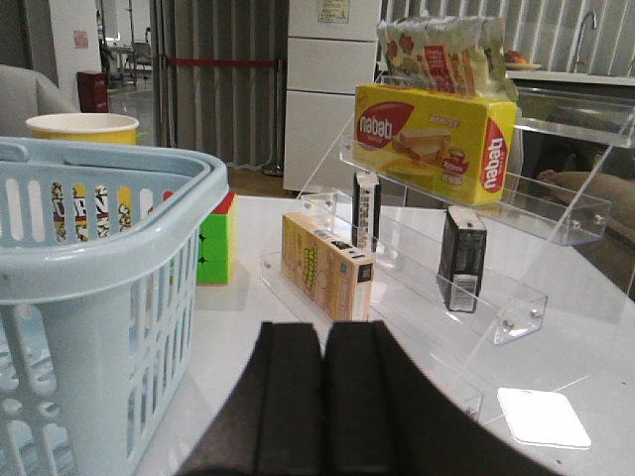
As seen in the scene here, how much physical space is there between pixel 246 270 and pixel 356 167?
0.195m

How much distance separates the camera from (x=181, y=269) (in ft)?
1.128

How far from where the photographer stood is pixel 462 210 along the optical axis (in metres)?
0.412

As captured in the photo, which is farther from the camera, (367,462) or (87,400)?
(87,400)

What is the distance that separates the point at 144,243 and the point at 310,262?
314mm

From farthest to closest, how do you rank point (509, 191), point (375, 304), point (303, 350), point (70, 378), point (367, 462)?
point (375, 304)
point (509, 191)
point (70, 378)
point (303, 350)
point (367, 462)

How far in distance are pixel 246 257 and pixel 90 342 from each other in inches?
16.82

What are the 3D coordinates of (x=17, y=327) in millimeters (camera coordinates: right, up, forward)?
(-136, -47, 226)

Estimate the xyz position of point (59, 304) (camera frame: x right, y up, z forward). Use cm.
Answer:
(-11.6, -3.6, 22.3)

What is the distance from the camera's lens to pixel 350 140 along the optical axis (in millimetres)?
592

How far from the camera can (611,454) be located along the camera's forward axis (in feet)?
1.220

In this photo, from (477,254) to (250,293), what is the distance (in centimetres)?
28.6

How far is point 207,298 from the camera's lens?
56.0cm

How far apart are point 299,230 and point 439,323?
18.5 centimetres

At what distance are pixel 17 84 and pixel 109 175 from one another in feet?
4.761

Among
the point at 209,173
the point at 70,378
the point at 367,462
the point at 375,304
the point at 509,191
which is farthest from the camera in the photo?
the point at 375,304

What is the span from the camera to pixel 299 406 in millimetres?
83

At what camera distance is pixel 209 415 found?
0.387 m

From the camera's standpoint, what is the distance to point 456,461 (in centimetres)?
6.9

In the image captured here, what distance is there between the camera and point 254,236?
74.7 centimetres

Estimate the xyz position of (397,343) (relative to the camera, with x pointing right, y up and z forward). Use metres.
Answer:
(0.017, -0.024, 0.102)

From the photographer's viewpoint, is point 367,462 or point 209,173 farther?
point 209,173

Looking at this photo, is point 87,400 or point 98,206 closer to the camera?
point 87,400
